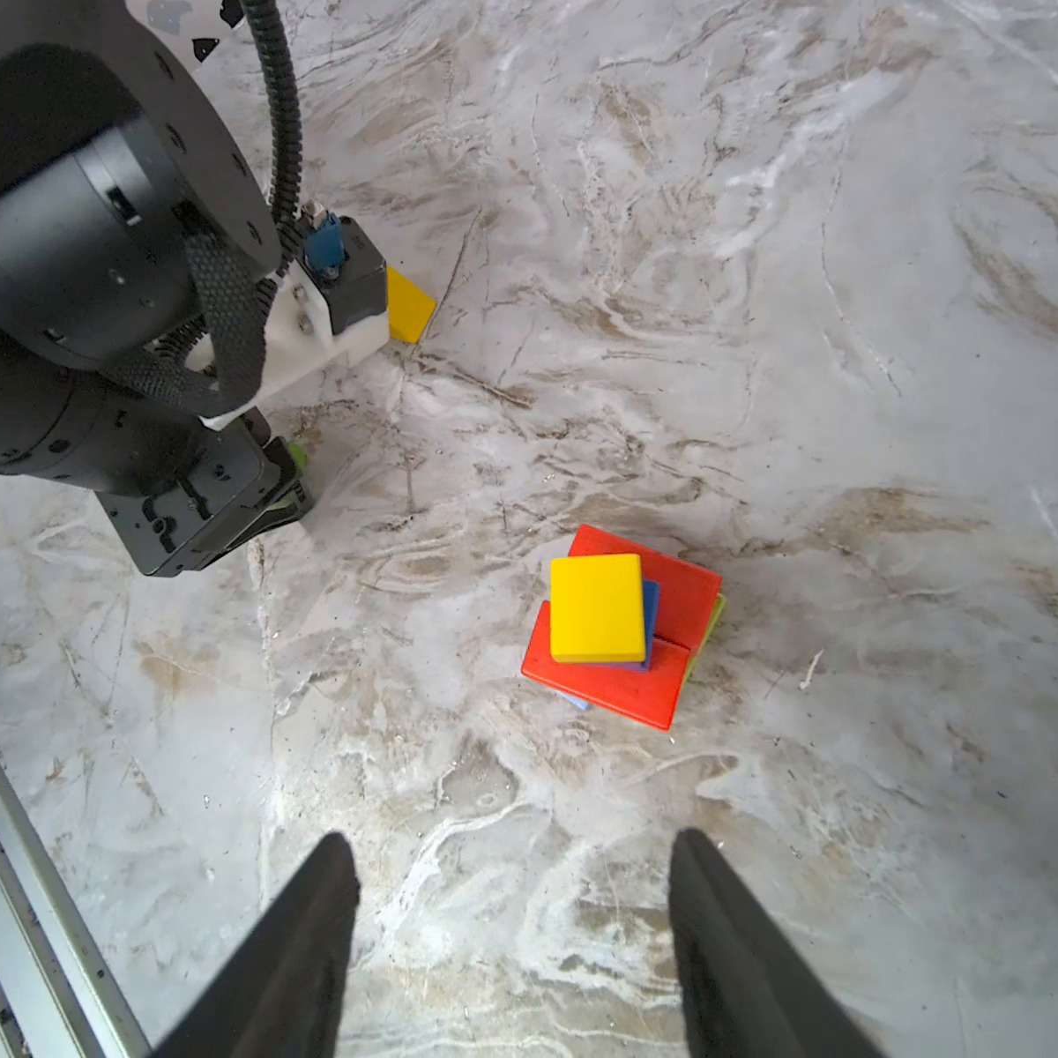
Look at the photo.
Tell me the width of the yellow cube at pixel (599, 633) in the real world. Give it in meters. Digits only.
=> 0.029
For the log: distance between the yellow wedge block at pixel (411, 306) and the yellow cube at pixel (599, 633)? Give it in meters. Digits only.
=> 0.241
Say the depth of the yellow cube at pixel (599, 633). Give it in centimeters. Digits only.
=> 18.6
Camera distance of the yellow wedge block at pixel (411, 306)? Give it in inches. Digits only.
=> 13.8
